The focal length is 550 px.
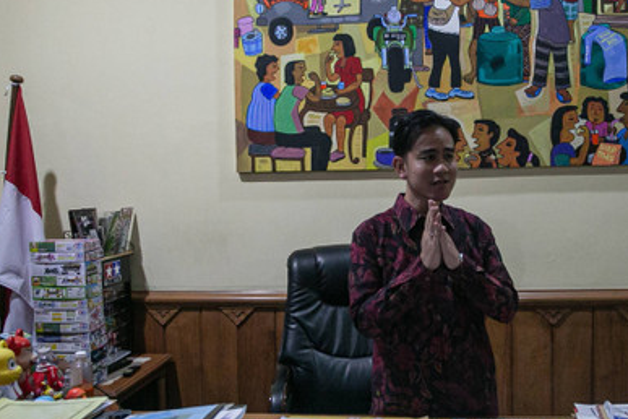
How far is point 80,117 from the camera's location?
8.61 ft

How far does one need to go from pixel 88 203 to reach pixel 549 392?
87.2 inches

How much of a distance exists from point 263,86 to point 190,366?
1.28 m

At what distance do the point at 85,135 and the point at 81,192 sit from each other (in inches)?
10.2

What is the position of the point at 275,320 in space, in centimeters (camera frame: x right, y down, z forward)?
(-17, 49, 241)

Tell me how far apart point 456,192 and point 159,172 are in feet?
4.37

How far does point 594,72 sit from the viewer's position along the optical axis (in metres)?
2.18

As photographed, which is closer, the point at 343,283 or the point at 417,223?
the point at 417,223

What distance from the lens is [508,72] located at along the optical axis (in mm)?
2234

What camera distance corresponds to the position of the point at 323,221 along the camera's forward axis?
2.41m

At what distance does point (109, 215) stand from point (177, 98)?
60 centimetres

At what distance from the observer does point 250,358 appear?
243cm

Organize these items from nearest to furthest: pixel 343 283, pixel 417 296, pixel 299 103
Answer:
pixel 417 296, pixel 343 283, pixel 299 103

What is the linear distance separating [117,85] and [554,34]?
1.91 metres

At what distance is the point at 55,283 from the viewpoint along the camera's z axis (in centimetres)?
215

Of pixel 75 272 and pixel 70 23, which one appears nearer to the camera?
pixel 75 272

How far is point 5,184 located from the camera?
2419mm

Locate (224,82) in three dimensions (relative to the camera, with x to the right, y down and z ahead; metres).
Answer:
(-0.38, -0.56, 2.49)

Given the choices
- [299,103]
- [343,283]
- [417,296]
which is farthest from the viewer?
[299,103]

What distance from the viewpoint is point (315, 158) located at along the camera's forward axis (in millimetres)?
2388

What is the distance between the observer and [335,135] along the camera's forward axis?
7.77 feet

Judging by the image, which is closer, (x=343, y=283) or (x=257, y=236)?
(x=343, y=283)

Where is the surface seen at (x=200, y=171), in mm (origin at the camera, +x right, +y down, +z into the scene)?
(-502, -166, 2529)
